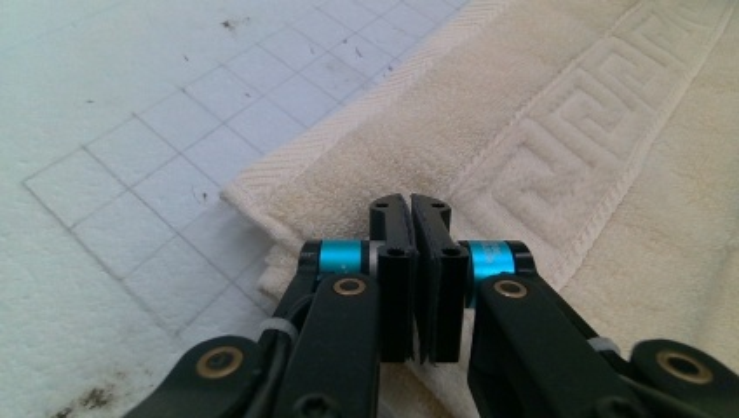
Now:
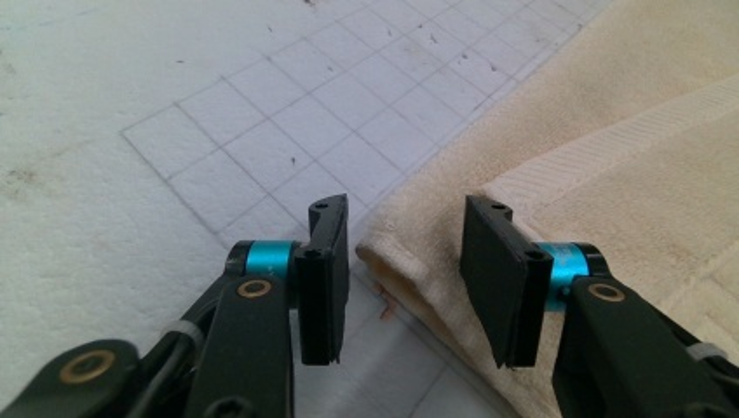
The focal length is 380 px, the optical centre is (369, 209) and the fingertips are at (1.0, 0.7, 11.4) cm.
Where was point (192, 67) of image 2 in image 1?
[102, 106]
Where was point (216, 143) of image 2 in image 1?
[125, 185]
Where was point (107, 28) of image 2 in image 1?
[10, 71]
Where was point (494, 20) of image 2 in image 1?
[423, 26]
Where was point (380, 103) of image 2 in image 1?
[299, 127]
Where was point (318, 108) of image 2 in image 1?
[233, 138]
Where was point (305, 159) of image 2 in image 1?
[217, 193]
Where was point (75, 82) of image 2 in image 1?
out of view
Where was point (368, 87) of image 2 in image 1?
[287, 111]
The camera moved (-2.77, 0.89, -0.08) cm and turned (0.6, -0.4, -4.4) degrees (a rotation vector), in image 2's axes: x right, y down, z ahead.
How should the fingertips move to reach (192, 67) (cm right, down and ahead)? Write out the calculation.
In image 1: (102, 106)
Lens distortion: small
Without the rotation = (102, 106) rotated by (-0.6, 0.4, 4.4) degrees = (115, 91)
Disparity in x = 115 − 192 = -77 px
Pixels from centre = 115 − 369 = -254 px
Depth = (focal length × move right − pixels from centre × move ahead) / disparity = (380 × (-2.77) − (-254) × (-0.08)) / (-77) = (-1052.6 − 20.32) / (-77) = -1072.92 / (-77) = 13.9 cm
Right of the camera = (x − centre x) × depth / focal length = (192 − 369) × 13.9 / 380 = -6.5 cm
Down from the camera = (y − centre y) × depth / focal length = (67 − 209) × 13.9 / 380 = -5.2 cm
Offset = (right, down, depth) − fingertips = (-6.5, -5.2, 13.9) − (1.0, 0.7, 11.4) = (-7.5, -5.9, 2.5) cm
If I closed now, would that point be between the fingertips? no
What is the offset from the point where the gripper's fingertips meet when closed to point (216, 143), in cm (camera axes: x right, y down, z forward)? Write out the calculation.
In image 1: (125, 185)
Lens distortion: small
Without the rotation = (125, 185) rotated by (-0.6, 0.4, 4.4) degrees = (131, 171)
Disparity in x = 131 − 216 = -85 px
Pixels from centre = 131 − 369 = -238 px
Depth = (focal length × move right − pixels from centre × move ahead) / disparity = (380 × (-2.77) − (-238) × (-0.08)) / (-85) = (-1052.6 − 19.04) / (-85) = -1071.64 / (-85) = 12.6 cm
Right of the camera = (x − centre x) × depth / focal length = (216 − 369) × 12.6 / 380 = -5.1 cm
Down from the camera = (y − centre y) × depth / focal length = (143 − 209) × 12.6 / 380 = -2.2 cm
Offset = (right, down, depth) − fingertips = (-5.1, -2.2, 12.6) − (1.0, 0.7, 11.4) = (-6.1, -2.9, 1.2) cm
If I closed now, would that point be between the fingertips? no
